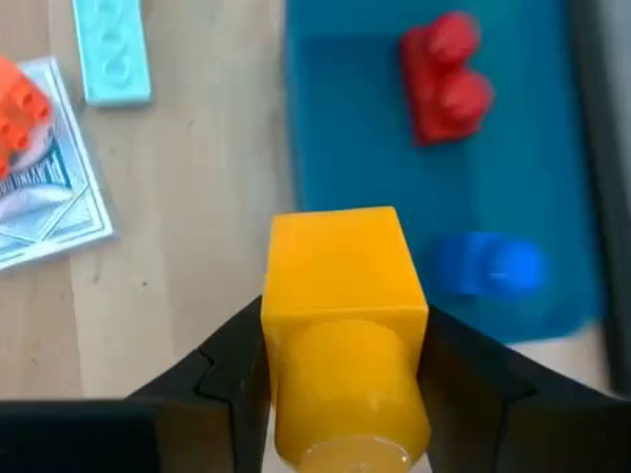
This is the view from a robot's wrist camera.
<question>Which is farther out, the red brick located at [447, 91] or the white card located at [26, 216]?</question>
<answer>the red brick</answer>
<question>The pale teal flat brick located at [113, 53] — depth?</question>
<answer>209 millimetres</answer>
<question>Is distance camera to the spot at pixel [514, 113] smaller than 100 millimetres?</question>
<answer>no</answer>
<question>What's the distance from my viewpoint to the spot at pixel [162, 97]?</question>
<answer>225 millimetres</answer>
